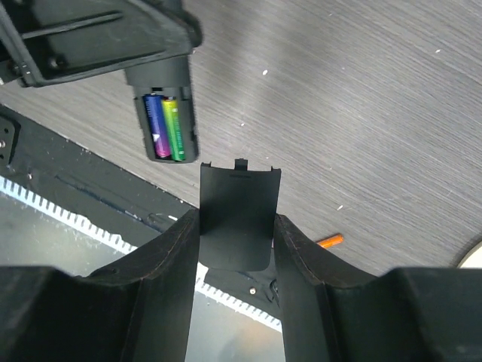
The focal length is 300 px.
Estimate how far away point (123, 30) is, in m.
0.148
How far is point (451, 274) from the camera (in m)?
0.034
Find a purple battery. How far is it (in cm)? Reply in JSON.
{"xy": [153, 105], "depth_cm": 18.0}
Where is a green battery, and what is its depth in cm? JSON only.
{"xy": [169, 105], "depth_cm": 18.0}
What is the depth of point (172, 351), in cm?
8.4
